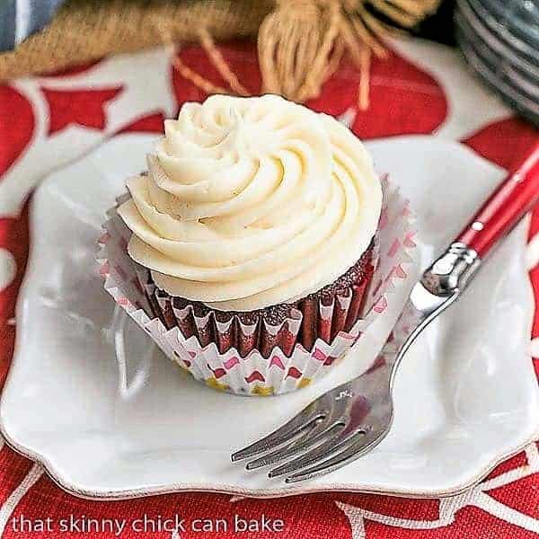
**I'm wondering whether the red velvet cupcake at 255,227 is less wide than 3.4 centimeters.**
no

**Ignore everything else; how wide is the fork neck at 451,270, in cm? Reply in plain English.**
A grasp on the fork neck at 451,270 requires a jaw opening of about 1.0 centimeters.

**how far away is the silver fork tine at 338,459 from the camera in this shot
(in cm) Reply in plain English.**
The camera depth at the silver fork tine at 338,459 is 33.7 centimeters.

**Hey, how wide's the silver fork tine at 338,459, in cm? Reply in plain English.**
Side to side, the width of the silver fork tine at 338,459 is about 0.3 centimeters.

